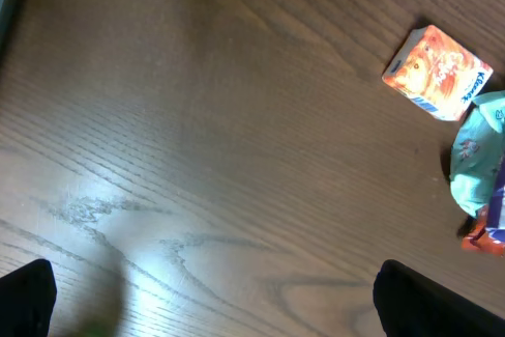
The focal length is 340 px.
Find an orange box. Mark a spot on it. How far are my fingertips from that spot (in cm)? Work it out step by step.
Where the fingertips would meet: at (210, 278), depth: about 9.5 cm
Orange box: at (437, 74), depth: about 28.3 cm
Ahead = object depth - fingertip depth = 28.3 - 9.5 = 18.8 cm
Right of the fingertips: about 19.1 cm
Down from the fingertips: about -10.6 cm
Distance = sqrt(ahead^2 + right^2 + down^2) = sqrt(18.8^2 + 19.1^2 + (-10.6)^2) = 28.8 cm
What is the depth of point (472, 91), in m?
0.29
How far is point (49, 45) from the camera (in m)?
0.28
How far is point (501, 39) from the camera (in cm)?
31.2
